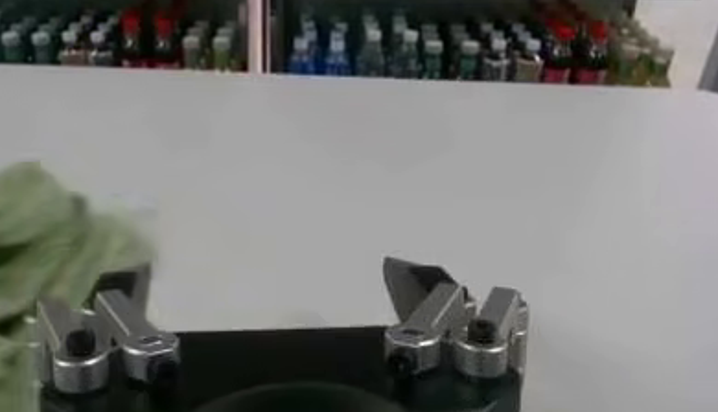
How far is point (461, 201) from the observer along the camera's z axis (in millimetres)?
405

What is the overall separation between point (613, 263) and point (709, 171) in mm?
153

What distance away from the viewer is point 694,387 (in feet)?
0.955

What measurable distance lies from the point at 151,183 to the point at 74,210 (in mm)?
57

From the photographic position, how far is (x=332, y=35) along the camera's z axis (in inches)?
55.00

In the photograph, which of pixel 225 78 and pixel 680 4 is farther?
pixel 680 4

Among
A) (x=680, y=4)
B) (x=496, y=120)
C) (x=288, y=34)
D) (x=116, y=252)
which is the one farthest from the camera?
(x=680, y=4)

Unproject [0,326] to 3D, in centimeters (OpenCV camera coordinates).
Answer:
(-17.5, 5.9, 28.1)

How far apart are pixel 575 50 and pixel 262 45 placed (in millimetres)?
692

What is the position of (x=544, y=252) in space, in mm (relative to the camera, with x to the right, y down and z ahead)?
(104, 26, 366)

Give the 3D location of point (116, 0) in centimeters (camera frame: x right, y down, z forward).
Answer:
(-62.5, -53.0, 149.2)

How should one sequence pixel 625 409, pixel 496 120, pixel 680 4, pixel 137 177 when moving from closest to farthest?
pixel 625 409, pixel 137 177, pixel 496 120, pixel 680 4

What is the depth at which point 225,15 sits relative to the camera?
4.857 ft

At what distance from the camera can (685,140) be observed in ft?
1.643

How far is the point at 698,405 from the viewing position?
0.282 metres

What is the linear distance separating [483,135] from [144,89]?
29.3 cm

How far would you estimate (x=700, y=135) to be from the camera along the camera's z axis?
50.8 centimetres

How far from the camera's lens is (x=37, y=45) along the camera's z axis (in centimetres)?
132.4

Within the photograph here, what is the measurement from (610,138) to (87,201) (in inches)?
15.34

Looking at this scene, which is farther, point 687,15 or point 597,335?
point 687,15

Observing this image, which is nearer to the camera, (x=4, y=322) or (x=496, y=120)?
(x=4, y=322)

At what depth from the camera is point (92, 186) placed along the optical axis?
386 millimetres

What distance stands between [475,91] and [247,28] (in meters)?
0.801
